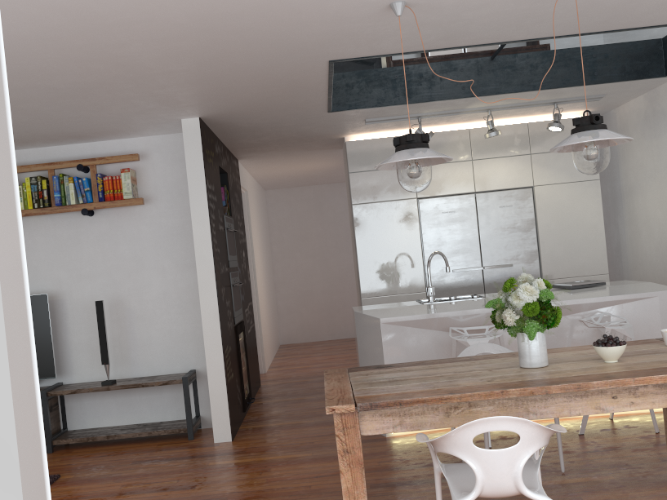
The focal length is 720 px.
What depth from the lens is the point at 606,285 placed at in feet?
18.8

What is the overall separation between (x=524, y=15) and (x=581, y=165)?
96cm

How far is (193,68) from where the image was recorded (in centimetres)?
419

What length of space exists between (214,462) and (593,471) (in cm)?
246

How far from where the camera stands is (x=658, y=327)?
5165 millimetres

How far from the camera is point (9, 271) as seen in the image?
3.71ft

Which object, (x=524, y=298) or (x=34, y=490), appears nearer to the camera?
(x=34, y=490)

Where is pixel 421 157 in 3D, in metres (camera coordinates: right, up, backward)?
(0.39, 0.42, -3.28)

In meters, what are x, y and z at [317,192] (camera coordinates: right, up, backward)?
(-0.27, 0.92, -11.66)

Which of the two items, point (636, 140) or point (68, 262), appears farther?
point (636, 140)

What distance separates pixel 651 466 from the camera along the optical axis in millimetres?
4073

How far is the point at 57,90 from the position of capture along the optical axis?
434 centimetres

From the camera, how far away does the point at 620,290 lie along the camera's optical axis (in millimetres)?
5363

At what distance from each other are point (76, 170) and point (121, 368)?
5.63 feet

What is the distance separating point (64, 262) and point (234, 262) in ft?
4.94

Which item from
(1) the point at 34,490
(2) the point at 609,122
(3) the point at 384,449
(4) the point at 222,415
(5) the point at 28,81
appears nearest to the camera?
(1) the point at 34,490

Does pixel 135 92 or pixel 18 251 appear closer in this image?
pixel 18 251

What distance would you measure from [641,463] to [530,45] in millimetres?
3178

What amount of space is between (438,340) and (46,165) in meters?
3.48

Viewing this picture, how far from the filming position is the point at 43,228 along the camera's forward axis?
6.06 m

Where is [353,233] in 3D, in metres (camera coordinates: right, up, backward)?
(0.20, 0.16, -7.20)

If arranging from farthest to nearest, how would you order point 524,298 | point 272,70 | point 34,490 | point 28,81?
point 272,70, point 28,81, point 524,298, point 34,490

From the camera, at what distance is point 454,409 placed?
9.88 ft
